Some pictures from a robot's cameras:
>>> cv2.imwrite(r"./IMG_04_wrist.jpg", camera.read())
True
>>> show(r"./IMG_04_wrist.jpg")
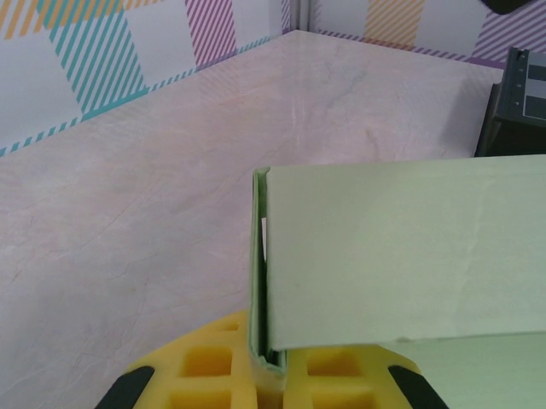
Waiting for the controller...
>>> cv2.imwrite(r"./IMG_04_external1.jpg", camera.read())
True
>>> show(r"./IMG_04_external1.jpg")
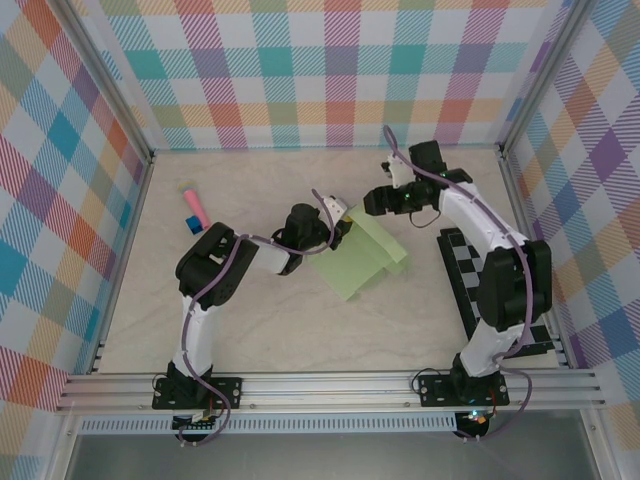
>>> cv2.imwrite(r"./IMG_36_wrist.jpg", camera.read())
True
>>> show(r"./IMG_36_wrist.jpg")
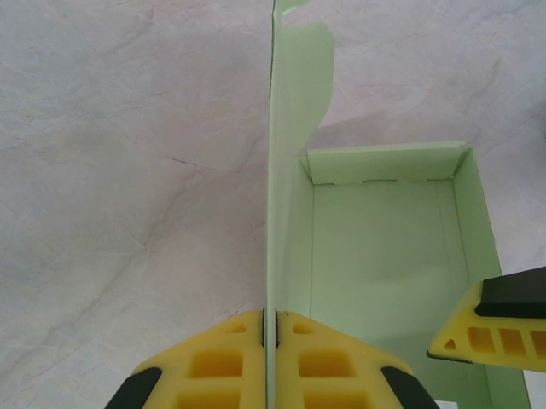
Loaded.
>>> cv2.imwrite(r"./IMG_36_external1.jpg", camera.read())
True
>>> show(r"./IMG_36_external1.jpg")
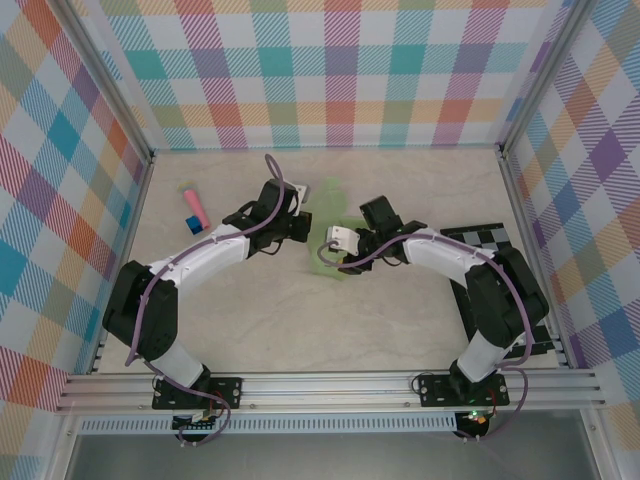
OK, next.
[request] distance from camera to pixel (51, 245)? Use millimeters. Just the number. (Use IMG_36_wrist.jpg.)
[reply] 211
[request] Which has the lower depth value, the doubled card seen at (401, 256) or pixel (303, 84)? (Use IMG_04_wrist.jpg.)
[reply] doubled card seen at (401, 256)
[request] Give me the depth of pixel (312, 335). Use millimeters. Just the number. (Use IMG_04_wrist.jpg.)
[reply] 51
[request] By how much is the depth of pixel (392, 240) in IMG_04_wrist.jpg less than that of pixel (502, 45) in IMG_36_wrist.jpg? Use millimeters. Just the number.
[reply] 302
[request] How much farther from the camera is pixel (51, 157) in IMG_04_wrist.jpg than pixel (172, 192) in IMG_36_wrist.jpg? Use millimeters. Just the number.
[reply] 57
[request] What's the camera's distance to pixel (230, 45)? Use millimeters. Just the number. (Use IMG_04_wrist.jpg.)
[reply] 515
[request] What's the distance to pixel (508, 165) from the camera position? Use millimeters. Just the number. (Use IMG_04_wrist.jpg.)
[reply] 69
